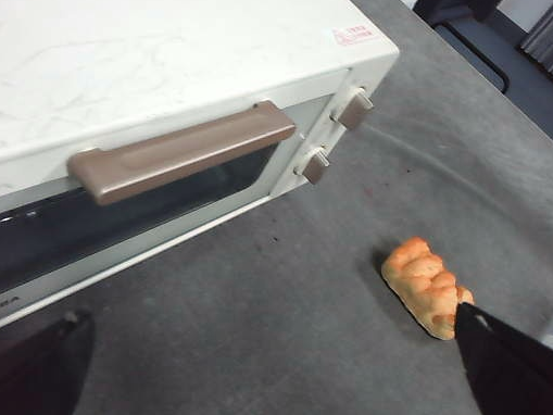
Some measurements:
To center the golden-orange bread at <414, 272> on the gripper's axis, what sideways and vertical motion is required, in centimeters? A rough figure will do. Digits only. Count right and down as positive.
(14, 17)
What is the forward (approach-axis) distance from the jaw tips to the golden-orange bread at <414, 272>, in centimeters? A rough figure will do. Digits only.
34
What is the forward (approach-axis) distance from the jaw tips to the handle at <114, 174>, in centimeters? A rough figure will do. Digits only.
12
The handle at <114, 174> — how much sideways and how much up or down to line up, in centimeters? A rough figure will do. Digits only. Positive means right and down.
(-8, 0)
